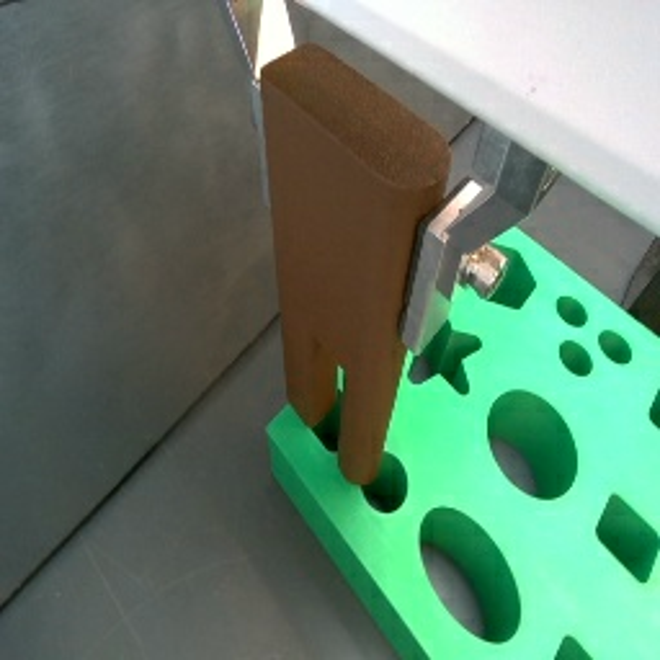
The distance from the camera to the surface at column 55, row 132 comes out to 23.5 cm.
The surface at column 514, row 130 lies at roughly 7.0 cm from the camera.
A straight line from the surface at column 24, row 594 to the surface at column 514, row 130 would be 30.2 cm long.
